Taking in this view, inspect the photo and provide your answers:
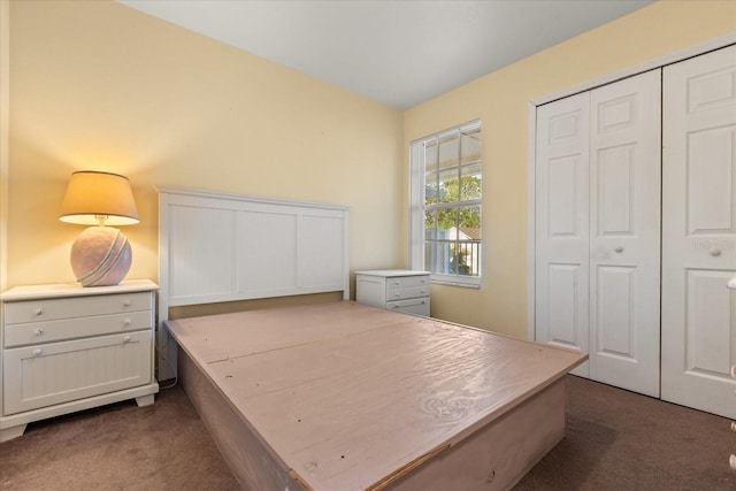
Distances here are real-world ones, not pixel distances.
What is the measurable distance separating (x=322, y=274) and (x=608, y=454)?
7.25ft

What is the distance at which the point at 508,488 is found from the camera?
3.92 feet

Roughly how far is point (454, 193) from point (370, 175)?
876mm

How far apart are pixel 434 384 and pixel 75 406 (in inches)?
69.9

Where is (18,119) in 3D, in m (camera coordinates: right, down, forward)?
(-1.96, -0.71, 1.86)

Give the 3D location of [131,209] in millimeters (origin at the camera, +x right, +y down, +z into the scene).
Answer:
(-1371, -207, 1925)

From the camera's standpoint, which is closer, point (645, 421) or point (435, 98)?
point (645, 421)

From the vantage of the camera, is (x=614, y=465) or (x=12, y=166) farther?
(x=12, y=166)

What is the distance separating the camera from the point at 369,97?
3.39 meters

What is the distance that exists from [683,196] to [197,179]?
3.11m

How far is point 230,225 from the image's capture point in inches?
97.0

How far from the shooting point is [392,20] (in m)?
2.24

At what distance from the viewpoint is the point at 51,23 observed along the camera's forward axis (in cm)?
194

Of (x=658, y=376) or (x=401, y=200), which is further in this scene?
(x=401, y=200)

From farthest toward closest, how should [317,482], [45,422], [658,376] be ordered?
[658,376], [45,422], [317,482]

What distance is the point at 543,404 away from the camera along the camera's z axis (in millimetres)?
1380

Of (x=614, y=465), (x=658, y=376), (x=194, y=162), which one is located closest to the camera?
(x=614, y=465)

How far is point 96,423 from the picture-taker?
1663 millimetres

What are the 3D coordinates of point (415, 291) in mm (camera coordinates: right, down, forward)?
(442, 426, 3076)

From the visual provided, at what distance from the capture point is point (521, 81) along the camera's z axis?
2680mm

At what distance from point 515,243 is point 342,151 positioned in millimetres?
1792

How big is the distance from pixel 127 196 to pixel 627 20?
3.30 m

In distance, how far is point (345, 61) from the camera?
2.75 meters
